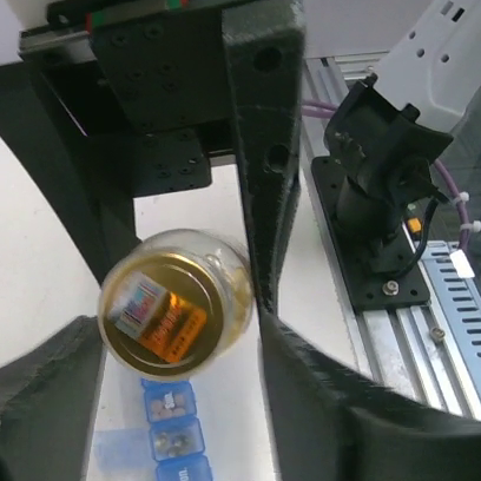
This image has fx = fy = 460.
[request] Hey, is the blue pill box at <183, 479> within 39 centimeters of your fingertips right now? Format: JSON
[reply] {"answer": true}
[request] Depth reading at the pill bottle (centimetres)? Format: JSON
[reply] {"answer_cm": 13}
